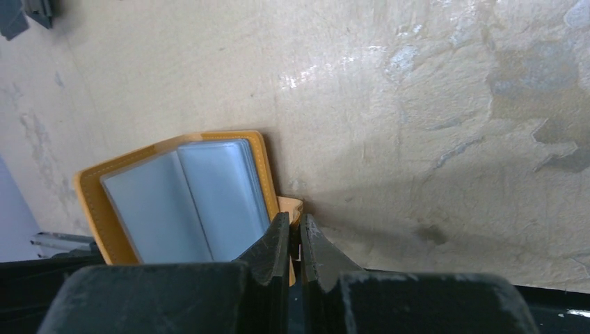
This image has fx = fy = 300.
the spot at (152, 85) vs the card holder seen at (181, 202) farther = spot at (152, 85)
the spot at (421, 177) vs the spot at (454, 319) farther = spot at (421, 177)
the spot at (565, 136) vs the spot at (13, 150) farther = spot at (13, 150)
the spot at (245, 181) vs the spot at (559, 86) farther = spot at (245, 181)
